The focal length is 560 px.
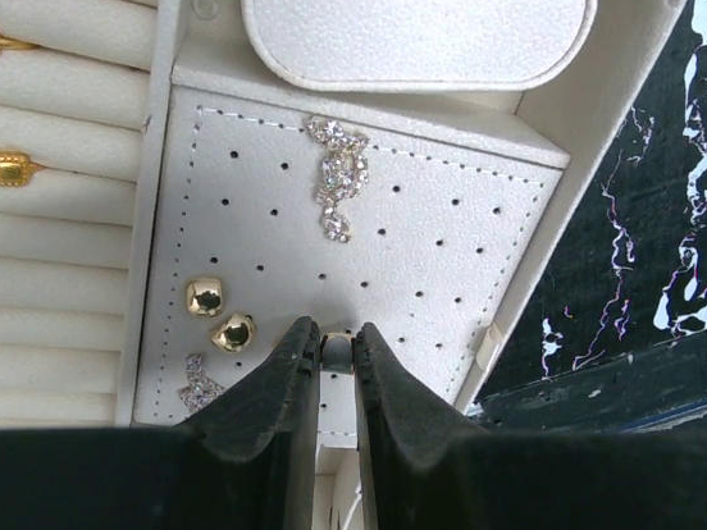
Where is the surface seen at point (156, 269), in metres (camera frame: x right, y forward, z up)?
(-0.049, 0.138, -0.001)

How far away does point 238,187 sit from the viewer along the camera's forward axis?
0.428ft

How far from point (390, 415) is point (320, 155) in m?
0.068

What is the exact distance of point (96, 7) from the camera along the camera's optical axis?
0.365ft

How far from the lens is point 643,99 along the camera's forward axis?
8.85 inches

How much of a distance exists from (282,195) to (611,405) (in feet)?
0.931

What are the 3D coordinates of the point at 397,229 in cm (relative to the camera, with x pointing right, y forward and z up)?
(1.1, 14.3, 0.9)

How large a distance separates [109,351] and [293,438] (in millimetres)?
101

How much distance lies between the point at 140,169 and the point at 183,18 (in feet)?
0.110

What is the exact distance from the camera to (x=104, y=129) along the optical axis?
124mm

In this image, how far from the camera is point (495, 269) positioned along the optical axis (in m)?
0.154

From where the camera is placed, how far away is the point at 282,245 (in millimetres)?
140

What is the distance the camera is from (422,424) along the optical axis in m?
0.079

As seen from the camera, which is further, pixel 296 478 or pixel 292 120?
pixel 292 120

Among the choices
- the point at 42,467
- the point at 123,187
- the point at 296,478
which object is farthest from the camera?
the point at 123,187

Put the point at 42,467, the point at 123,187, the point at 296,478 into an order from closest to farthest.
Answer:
1. the point at 42,467
2. the point at 296,478
3. the point at 123,187

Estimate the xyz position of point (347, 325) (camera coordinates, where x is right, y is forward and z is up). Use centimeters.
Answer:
(-0.2, 15.6, -1.7)

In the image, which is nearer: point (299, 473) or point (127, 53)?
point (299, 473)

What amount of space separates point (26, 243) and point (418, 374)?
0.113 m

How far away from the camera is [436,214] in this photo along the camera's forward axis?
0.142m

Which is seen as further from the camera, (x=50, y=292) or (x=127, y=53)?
(x=50, y=292)

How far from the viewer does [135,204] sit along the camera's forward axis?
13.5 centimetres
